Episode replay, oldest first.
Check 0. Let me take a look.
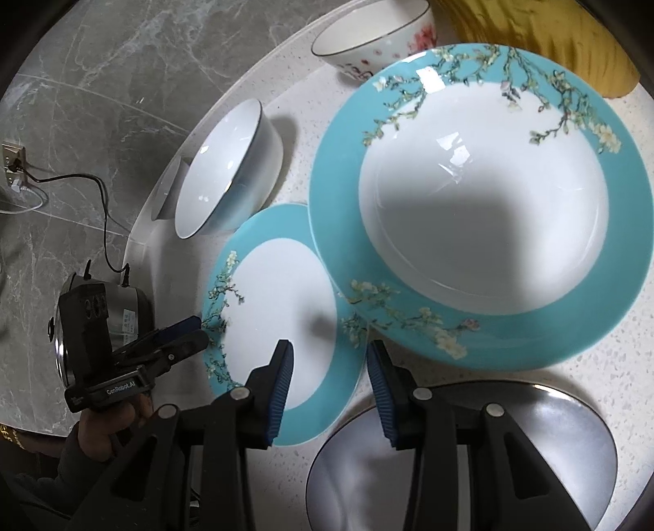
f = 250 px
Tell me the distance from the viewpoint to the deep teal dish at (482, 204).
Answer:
approximately 5 inches
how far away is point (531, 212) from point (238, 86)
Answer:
approximately 15 inches
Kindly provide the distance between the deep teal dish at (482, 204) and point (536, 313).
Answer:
approximately 3 inches
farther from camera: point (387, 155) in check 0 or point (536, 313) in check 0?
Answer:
point (387, 155) in check 0
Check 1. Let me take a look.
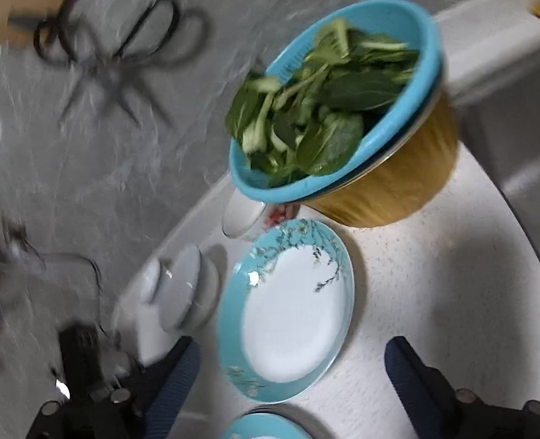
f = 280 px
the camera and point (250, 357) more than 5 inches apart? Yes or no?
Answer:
yes
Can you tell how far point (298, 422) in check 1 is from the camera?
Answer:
approximately 9 inches
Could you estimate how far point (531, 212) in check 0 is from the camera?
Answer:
approximately 4 inches
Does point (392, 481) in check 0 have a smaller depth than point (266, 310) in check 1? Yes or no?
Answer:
yes
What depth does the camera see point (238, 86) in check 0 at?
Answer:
approximately 10 inches
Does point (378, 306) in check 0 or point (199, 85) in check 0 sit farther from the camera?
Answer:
point (199, 85) in check 0
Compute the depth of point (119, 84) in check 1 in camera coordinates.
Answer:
approximately 14 inches
